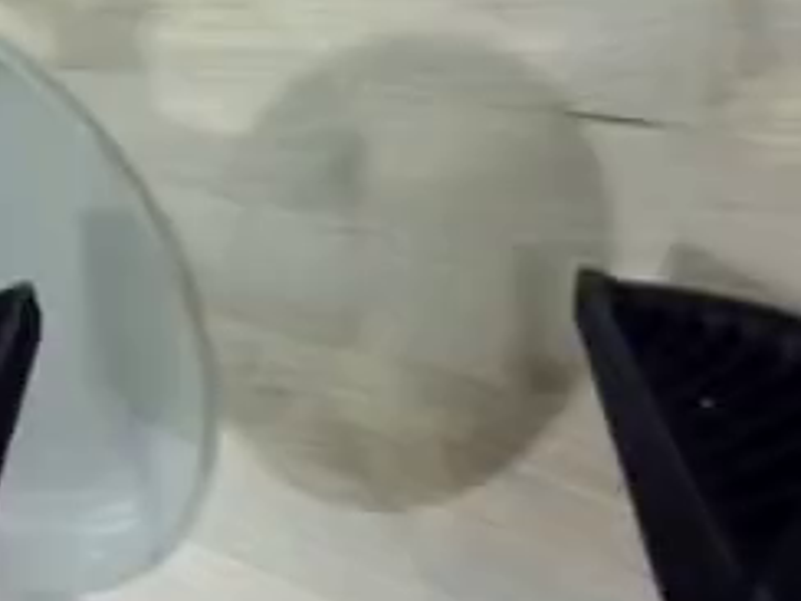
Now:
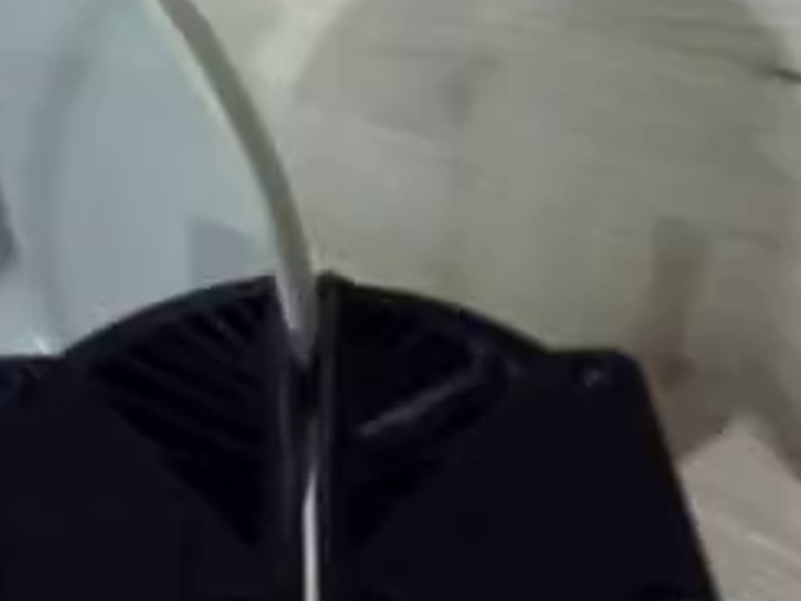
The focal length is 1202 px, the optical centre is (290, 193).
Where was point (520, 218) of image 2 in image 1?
[402, 268]
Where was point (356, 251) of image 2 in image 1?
[272, 315]
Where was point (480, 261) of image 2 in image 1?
[375, 309]
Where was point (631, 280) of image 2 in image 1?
[495, 304]
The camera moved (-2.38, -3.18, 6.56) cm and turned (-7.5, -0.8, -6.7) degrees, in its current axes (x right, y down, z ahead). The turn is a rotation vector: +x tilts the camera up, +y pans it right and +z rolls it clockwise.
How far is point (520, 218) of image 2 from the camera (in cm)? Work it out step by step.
Match in image 1: (402, 268)
Lens distortion: small
Without the rotation = (402, 268) rotated by (7.5, 0.8, 6.7) degrees = (419, 124)
Parallax in x = 419 - 520 = -101 px
Pixels from centre = 419 - 290 = 129 px
Depth = (focal length × move right - pixels from centre × move ahead) / parallax = (1202 × (-2.38) - 129 × 6.56) / (-101) = (-2860.76 - 846.24) / (-101) = -3707 / (-101) = 36.7 cm
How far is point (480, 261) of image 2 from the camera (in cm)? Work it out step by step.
Match in image 1: (375, 309)
Lens distortion: small
Without the rotation = (375, 309) rotated by (7.5, 0.8, 6.7) degrees = (387, 162)
Parallax in y = 162 - 261 = -99 px
Pixels from centre = 162 - 193 = -31 px
Depth = (focal length × move down - pixels from centre × move ahead) / parallax = (1202 × (-3.18) - (-31) × 6.56) / (-99) = (-3822.36 - (-203.36)) / (-99) = -3619 / (-99) = 36.6 cm
